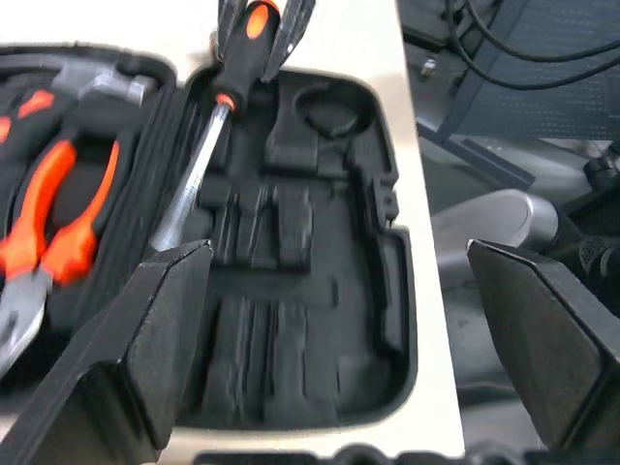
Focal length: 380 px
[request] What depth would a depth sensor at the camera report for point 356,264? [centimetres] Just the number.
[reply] 22.2
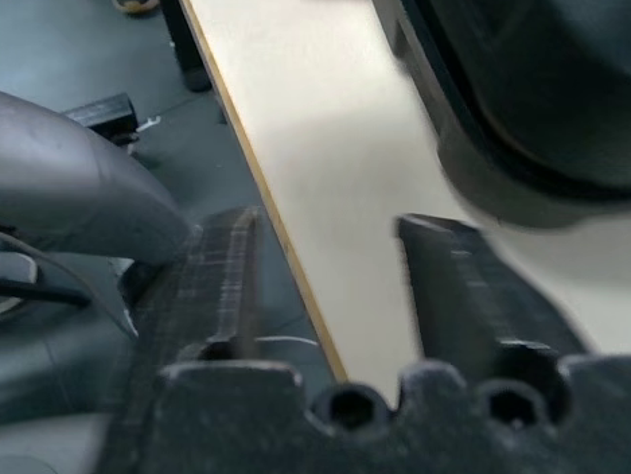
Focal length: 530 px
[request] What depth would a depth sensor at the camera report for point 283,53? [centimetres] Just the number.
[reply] 20.1
